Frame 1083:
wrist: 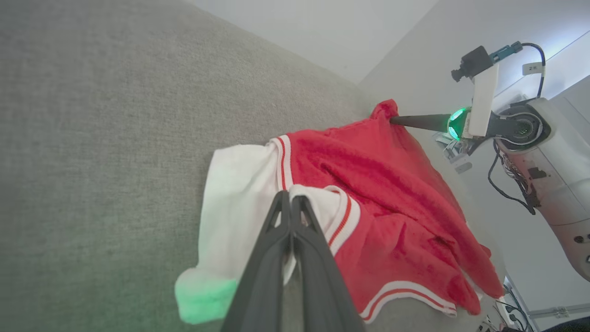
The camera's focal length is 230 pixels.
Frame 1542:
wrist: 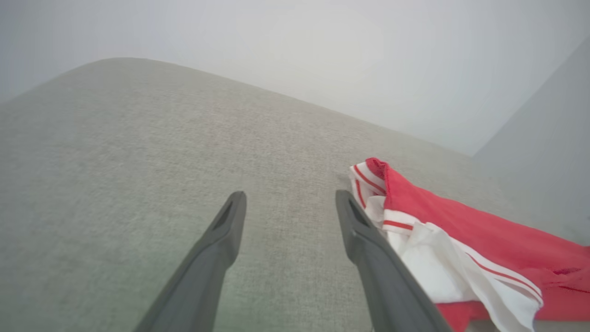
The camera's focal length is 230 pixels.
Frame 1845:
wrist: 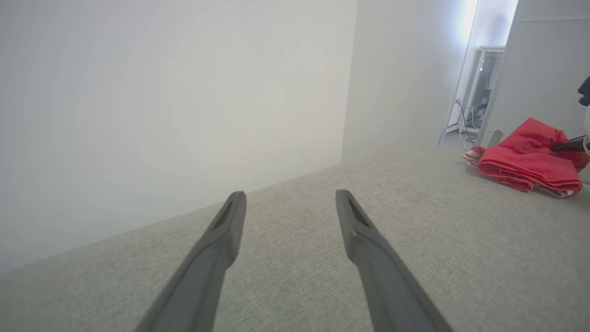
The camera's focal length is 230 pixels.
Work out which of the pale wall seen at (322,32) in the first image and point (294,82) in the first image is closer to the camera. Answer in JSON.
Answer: {"value": "point (294,82) in the first image"}
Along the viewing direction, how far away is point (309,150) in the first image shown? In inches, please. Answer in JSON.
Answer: {"value_in": 7.9}
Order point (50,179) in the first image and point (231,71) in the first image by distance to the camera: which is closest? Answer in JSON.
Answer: {"value": "point (50,179) in the first image"}
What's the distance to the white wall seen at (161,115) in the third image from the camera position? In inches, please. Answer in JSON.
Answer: {"value_in": 15.0}
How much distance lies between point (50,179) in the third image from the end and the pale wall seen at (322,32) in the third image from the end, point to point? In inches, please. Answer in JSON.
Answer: {"value_in": 23.8}
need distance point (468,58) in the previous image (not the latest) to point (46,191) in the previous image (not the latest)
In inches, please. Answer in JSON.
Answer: {"value_in": 30.9}
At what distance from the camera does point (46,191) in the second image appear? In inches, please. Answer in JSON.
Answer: {"value_in": 6.3}
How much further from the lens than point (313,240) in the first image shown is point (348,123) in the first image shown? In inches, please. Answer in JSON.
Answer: {"value_in": 9.1}
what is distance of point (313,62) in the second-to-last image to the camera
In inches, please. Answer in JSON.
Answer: {"value_in": 22.3}
